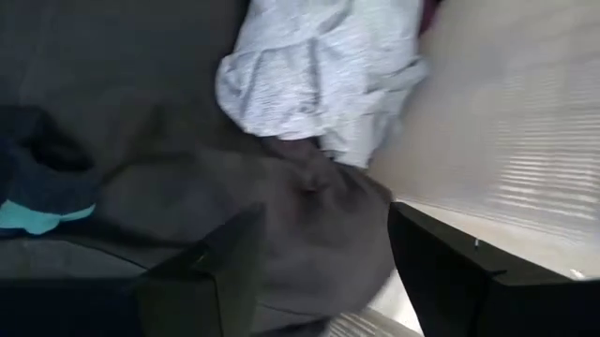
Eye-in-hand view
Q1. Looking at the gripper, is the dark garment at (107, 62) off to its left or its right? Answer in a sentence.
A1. Relative to the end effector, the dark garment at (107, 62) falls on the left.

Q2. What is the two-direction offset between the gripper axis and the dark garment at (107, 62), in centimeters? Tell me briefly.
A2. The gripper should go 11.6cm left and 5.3cm up.

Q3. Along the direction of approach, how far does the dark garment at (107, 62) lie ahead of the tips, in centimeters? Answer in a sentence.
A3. The axial distance from the jaws to the dark garment at (107, 62) is 7.9cm.

